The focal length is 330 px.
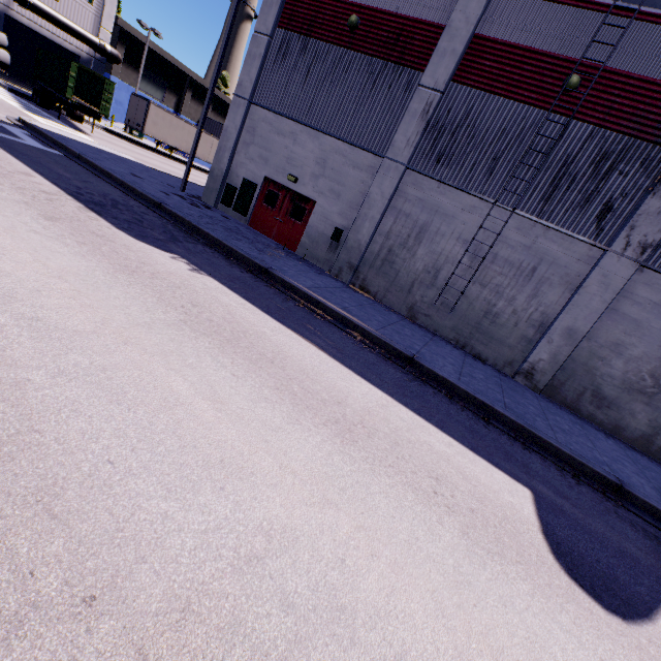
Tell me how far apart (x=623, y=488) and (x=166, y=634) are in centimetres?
883

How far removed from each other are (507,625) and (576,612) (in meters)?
1.20

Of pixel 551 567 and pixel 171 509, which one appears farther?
pixel 551 567

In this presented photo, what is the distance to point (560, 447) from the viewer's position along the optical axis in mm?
7348

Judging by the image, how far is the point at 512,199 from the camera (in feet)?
36.6

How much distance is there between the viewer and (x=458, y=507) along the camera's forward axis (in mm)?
4305

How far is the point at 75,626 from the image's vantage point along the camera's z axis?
185 centimetres

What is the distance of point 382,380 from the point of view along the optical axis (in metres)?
6.97

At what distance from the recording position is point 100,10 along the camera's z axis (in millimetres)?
28516

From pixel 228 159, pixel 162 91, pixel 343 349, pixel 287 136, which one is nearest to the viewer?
pixel 343 349

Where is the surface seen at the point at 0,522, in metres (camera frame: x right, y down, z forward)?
(-2.11, 1.22, 2.11)

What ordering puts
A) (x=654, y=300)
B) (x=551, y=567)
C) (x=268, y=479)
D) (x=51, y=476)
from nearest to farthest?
(x=51, y=476) → (x=268, y=479) → (x=551, y=567) → (x=654, y=300)

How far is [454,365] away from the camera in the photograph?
31.9ft

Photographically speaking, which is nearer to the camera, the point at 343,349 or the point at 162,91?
the point at 343,349

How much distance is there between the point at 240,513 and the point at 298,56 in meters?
16.8

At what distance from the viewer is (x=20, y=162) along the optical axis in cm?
932

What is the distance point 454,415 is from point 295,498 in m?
4.78

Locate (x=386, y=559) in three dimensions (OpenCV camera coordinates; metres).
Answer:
(0.53, 2.17, 3.14)

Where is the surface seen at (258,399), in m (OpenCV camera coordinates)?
(-0.97, 0.93, 4.47)

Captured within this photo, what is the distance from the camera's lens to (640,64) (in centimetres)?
945

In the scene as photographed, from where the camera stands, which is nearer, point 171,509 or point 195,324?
point 171,509

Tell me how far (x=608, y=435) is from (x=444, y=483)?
937 centimetres

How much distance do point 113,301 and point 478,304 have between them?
437 inches
